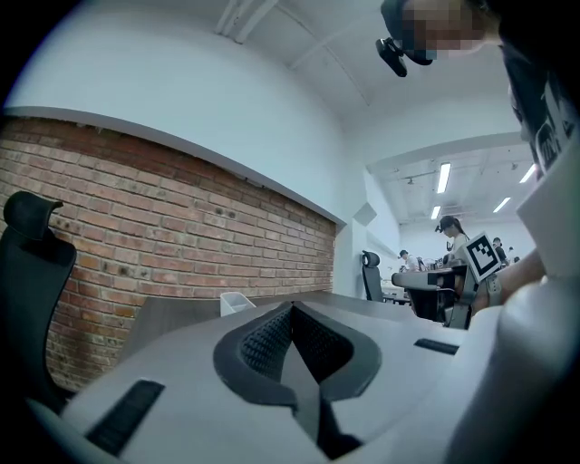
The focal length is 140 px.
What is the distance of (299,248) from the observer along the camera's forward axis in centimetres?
103.4

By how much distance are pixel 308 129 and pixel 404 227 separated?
5.463 metres

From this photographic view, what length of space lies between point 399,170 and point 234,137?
344.9 cm

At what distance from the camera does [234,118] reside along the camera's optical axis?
59.9cm

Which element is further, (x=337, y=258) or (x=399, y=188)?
(x=399, y=188)

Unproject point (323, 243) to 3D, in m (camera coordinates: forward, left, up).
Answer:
(1.250, -0.307, -0.110)

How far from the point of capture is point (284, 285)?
2.942 feet

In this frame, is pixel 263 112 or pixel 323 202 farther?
pixel 323 202

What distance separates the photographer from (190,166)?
0.565m

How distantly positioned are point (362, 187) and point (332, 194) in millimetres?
391

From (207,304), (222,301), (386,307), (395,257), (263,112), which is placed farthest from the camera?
(395,257)

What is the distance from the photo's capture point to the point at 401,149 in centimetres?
110.8

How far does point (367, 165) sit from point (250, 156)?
1.389 meters

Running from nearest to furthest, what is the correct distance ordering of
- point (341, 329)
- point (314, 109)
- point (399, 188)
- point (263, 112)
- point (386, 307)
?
point (341, 329), point (386, 307), point (263, 112), point (314, 109), point (399, 188)

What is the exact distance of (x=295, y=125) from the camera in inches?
37.47

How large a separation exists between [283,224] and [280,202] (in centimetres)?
15.5

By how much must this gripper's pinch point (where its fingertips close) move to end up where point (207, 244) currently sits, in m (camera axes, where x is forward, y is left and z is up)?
(0.498, 0.409, -0.009)

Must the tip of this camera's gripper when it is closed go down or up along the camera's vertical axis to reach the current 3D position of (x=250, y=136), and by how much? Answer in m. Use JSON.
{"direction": "up", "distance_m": 0.593}

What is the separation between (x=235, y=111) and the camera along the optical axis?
602 millimetres

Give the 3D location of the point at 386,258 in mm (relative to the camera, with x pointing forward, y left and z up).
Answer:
(3014, -2441, -691)

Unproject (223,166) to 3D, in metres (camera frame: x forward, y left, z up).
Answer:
(0.632, 0.347, 0.341)

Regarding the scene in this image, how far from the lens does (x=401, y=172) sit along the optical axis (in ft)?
8.221

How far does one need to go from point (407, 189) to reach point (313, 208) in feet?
12.139

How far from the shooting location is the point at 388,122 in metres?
1.234

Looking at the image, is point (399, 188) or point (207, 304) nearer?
point (207, 304)

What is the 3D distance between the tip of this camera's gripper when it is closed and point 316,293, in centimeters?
105.6

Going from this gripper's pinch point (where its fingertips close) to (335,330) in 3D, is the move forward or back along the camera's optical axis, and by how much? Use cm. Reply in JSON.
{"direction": "back", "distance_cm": 4.4}
